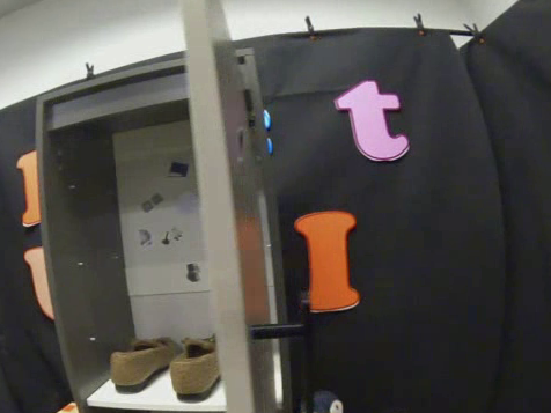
**From the camera's point of view, is point (346,44) or the white shelf at pixel (152,400) farther away?
A) point (346,44)
B) the white shelf at pixel (152,400)**
A

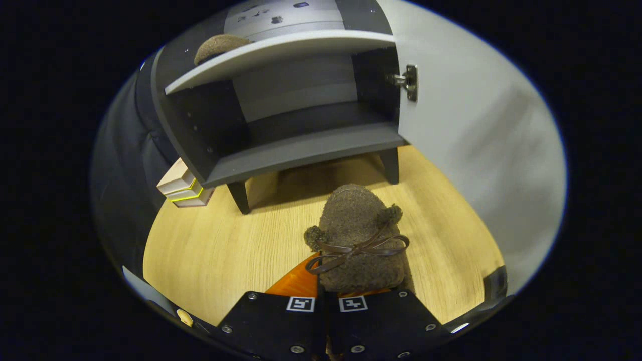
**From the camera's point of view, is point (344,134) or point (243,96) farther away?
A) point (243,96)
B) point (344,134)**
A

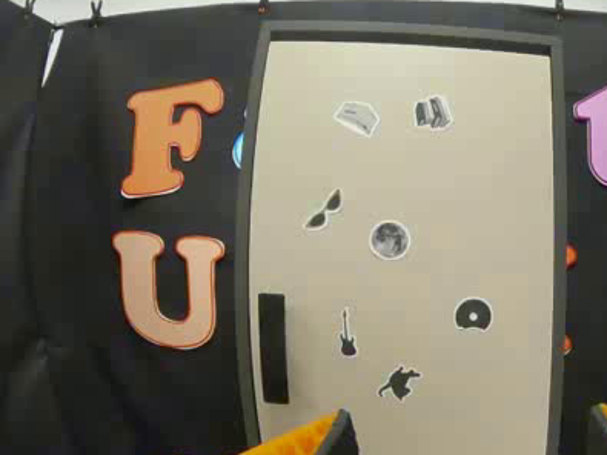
**From the camera's point of view, is point (361,9) or the black vertical handle at pixel (274,346) farther away?
A) point (361,9)
B) the black vertical handle at pixel (274,346)**
A

